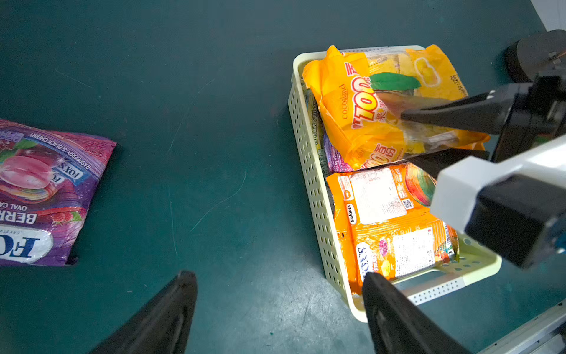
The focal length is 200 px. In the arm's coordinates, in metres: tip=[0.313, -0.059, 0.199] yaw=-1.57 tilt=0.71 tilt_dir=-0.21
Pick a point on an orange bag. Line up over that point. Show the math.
Orange bag: pixel (389, 220)
Going straight down, the gripper lands at: (256, 241)
Error right in the picture ≈ 0.156 m
Error up in the picture ≈ 0.027 m
Picture right, in the arm's axes = (cos(yaw), sin(yaw)) = (cos(-1.57), sin(-1.57)) = (0.001, -1.000)
Picture up, in the arm's axes = (-sin(yaw), cos(yaw)) = (1.000, 0.001)
Move = error right × picture right + error up × picture up = 0.156 × (0.001, -1.000) + 0.027 × (1.000, 0.001) = (0.027, -0.156) m
New position = tip + move = (0.313, -0.059) + (0.027, -0.156) = (0.340, -0.215) m
Distance to move = √(0.027² + (-0.156)²) = 0.158 m
Lined up to begin with (within 0.02 m)? 0.158 ≥ 0.02, so no
